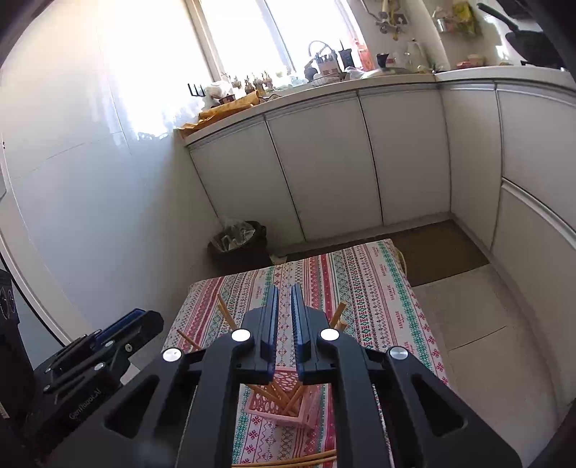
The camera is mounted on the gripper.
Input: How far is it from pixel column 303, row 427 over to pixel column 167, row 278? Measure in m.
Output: ~0.648 meters
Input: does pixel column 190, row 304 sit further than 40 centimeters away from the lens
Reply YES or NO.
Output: YES
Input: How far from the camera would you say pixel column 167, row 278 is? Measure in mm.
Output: About 696 millimeters.
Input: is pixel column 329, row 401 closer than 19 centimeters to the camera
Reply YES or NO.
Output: NO
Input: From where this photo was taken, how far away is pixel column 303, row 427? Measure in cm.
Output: About 23.8 centimeters from the camera.
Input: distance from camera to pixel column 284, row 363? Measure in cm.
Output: Maybe 36.8 centimeters.
